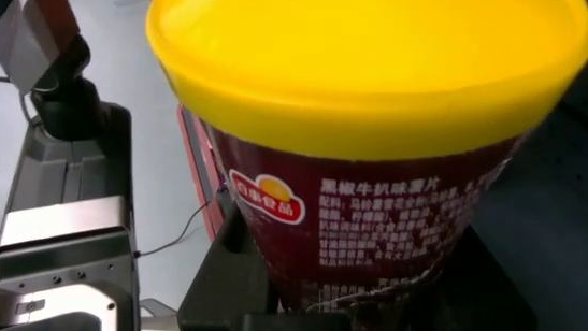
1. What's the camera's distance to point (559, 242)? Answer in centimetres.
It's 27.9 cm away.
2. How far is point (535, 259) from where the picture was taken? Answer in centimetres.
About 26.7 cm from the camera.
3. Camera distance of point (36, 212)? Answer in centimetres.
The camera is 42.0 cm from point (36, 212).
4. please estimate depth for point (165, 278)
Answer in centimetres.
The camera is 107.1 cm from point (165, 278).
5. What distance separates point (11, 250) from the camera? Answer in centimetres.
About 39.6 cm.
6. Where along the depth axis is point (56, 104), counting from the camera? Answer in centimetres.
About 44.3 cm.
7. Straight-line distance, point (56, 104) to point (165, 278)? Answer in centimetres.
That's roughly 76.0 cm.
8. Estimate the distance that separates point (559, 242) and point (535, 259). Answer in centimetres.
roughly 3.3 cm
